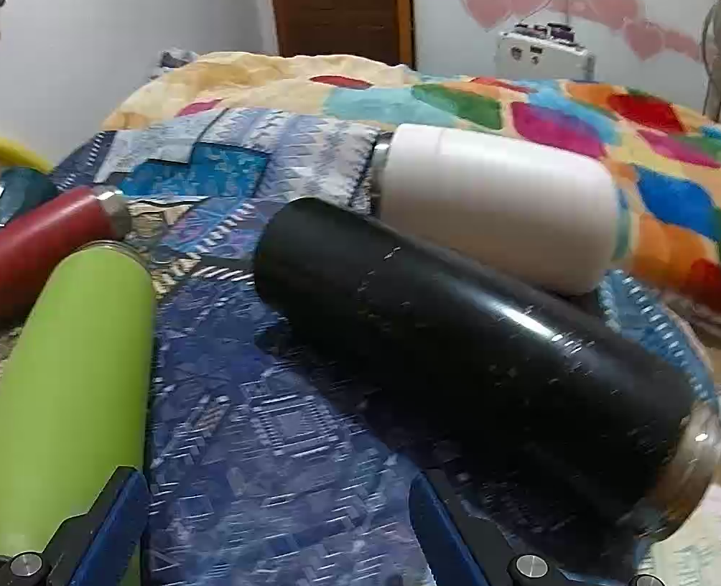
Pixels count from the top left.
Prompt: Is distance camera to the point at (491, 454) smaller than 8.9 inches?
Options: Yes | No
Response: Yes

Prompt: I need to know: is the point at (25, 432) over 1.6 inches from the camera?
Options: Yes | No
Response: Yes

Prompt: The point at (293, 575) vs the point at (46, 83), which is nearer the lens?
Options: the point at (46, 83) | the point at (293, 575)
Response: the point at (293, 575)

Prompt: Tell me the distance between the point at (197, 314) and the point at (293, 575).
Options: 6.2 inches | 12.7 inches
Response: 6.2 inches

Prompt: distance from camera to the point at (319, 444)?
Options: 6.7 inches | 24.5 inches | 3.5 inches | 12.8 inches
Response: 6.7 inches

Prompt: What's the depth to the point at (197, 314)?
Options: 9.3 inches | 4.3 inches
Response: 9.3 inches

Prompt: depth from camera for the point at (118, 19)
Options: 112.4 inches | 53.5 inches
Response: 53.5 inches

